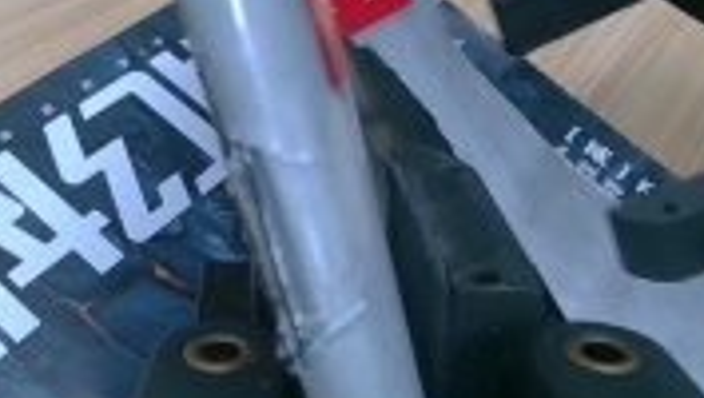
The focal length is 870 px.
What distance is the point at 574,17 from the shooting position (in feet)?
0.827

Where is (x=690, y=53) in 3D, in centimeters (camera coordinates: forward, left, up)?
(36.4, -13.7, 6.0)

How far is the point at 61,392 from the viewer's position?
16.9 cm

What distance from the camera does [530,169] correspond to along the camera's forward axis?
24.3 cm

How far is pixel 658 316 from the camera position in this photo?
9.22 inches

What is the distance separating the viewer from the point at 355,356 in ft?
0.214

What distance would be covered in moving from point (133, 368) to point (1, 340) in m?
0.027

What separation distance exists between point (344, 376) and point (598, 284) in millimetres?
178

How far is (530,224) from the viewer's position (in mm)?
232

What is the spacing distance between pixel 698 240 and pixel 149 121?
0.130 m

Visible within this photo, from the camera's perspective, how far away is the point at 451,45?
0.253 meters

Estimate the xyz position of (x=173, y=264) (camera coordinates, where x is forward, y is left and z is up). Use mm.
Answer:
(194, 41, -15)

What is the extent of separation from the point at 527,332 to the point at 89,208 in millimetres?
142

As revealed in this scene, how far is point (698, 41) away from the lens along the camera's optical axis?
372 millimetres

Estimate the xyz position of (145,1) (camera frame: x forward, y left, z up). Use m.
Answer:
(0.288, 0.071, 0.067)

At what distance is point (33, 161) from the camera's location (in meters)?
0.198

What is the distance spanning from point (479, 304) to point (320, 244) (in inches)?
0.72
